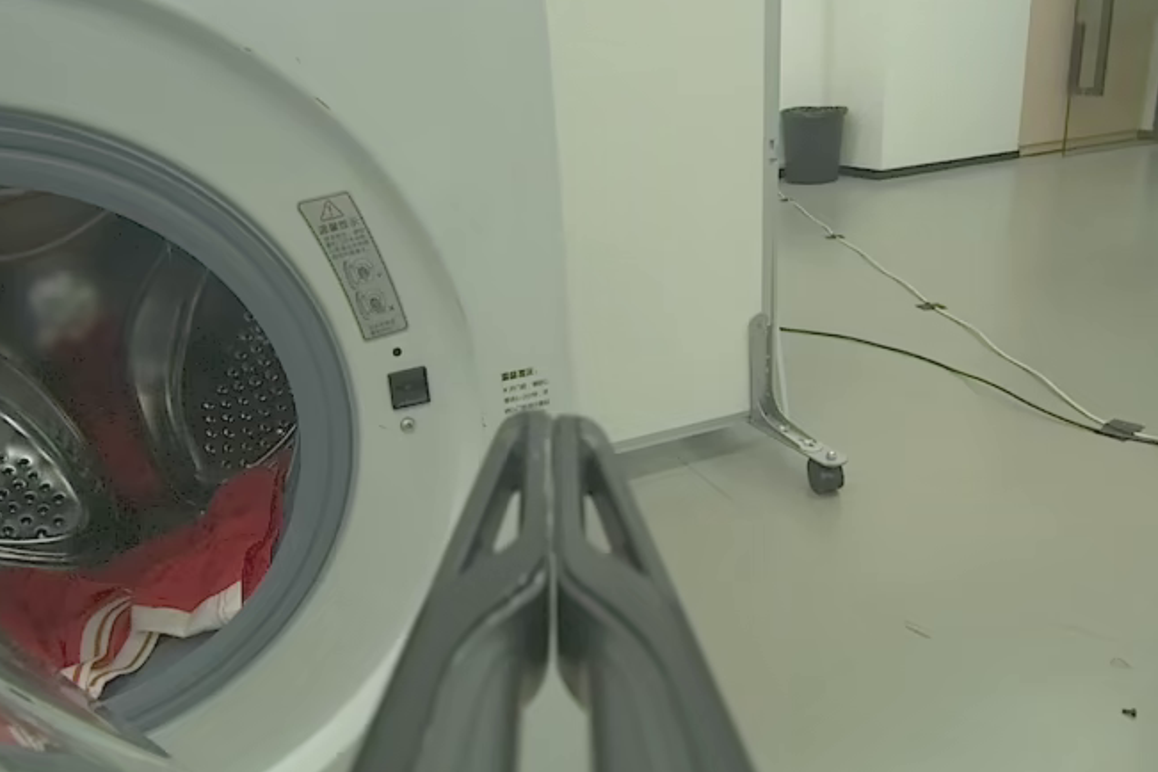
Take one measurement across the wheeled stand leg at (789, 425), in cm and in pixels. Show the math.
Real span: about 24.6 cm
Edge pixels: (749, 350), (827, 494)
Span in pixels = sqrt((827 - 749)^2 + (494 - 350)^2) = 164 px
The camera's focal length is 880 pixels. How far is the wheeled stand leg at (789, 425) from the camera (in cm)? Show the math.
Distance from the camera = focal length * real span / span in pixels = 880 * 24.6 / 164 = 132.0 cm
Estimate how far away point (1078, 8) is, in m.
3.475
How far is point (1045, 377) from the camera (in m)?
1.613
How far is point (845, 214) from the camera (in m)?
3.034
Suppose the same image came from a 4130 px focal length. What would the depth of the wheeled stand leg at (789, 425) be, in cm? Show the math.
Distance from the camera = focal length * real span / span in pixels = 4130 * 24.6 / 164 = 619.5 cm
